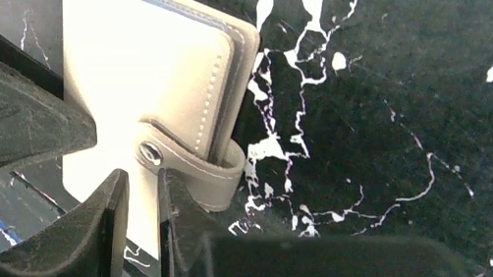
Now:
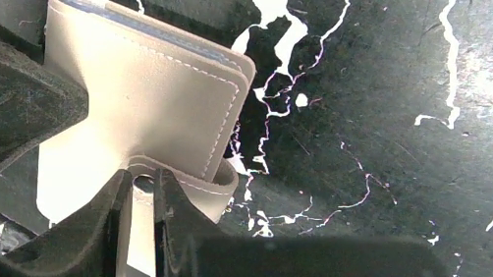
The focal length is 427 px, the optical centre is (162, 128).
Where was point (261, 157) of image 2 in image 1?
[299, 137]
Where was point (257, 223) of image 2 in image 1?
[301, 221]
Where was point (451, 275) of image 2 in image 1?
out of view
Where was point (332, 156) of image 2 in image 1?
[382, 131]
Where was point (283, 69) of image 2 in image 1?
[314, 24]
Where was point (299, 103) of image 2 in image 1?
[336, 65]
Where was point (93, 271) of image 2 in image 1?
on the gripper
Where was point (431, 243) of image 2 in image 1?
out of view
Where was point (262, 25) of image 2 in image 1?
out of view
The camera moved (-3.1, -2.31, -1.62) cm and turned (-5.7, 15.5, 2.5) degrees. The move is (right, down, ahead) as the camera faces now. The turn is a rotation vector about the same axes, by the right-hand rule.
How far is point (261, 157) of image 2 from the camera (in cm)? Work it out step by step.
In image 1: (299, 137)
Lens distortion: small
Without the rotation = (299, 137) rotated by (5.7, -15.5, -2.5) degrees = (179, 92)
Disparity in x = 179 - 261 = -82 px
Pixels from centre = 179 - 162 = 17 px
Depth = (focal length × move right - pixels from centre × move ahead) / disparity = (427 × (-3.1) - 17 × (-1.62)) / (-82) = (-1323.7 - (-27.54)) / (-82) = -1296.16 / (-82) = 15.8 cm
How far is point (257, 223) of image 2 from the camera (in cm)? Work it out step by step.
In image 1: (301, 221)
Lens distortion: small
Without the rotation = (301, 221) rotated by (5.7, -15.5, -2.5) degrees = (182, 170)
Disparity in x = 182 - 257 = -75 px
Pixels from centre = 182 - 162 = 20 px
Depth = (focal length × move right - pixels from centre × move ahead) / disparity = (427 × (-3.1) - 20 × (-1.62)) / (-75) = (-1323.7 - (-32.4)) / (-75) = -1291.3 / (-75) = 17.2 cm
